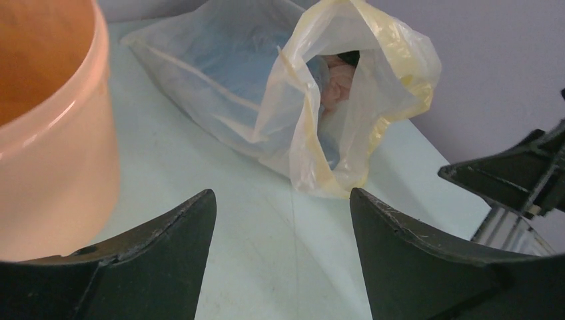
At what distance from the camera does the point at (145, 101) appear (centimetres)? Number only. -> 45.7
Need depth of the point at (358, 41) from the camera. I need it in centimetres. Number only. -> 37.7
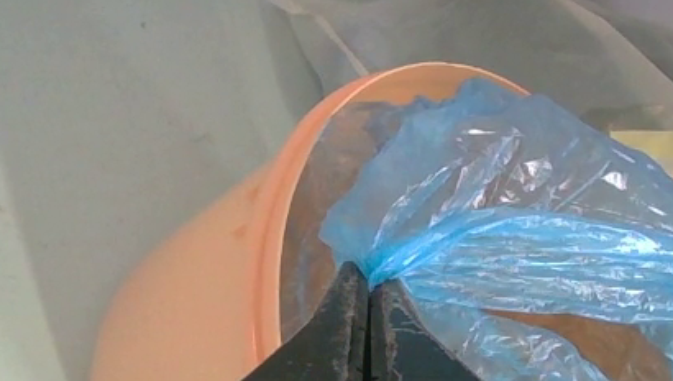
At what distance from the camera does the point at (36, 9) appear (centimetres)? Number only. -> 47.4
Need depth of the point at (40, 253) from the camera. I need it in centimetres. Number only. -> 42.8
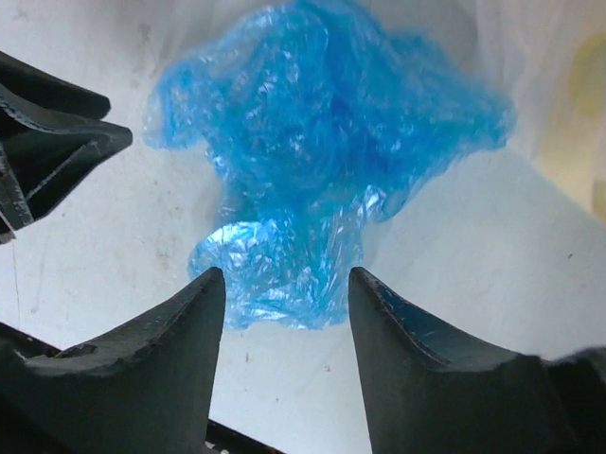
At what distance from the camera does the point at (50, 95) appear (centimetres)? Number only. -> 21.7
Need depth of the point at (490, 364) from the camera. I need it in centimetres. Number only. -> 6.5
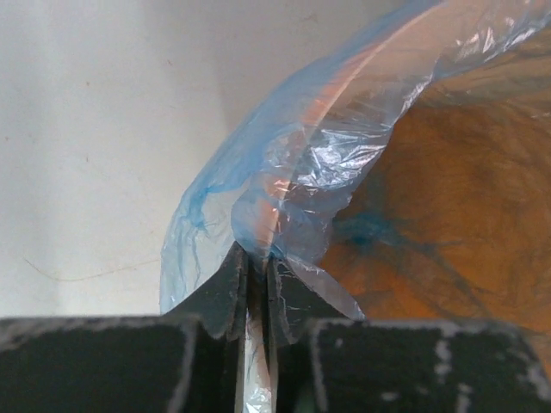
At what distance from the camera does the point at (335, 313) appear (centimetres)? Number only. -> 7.9
Need depth of the point at (168, 157) from the camera. I need it in centimetres. Number only. -> 34.9
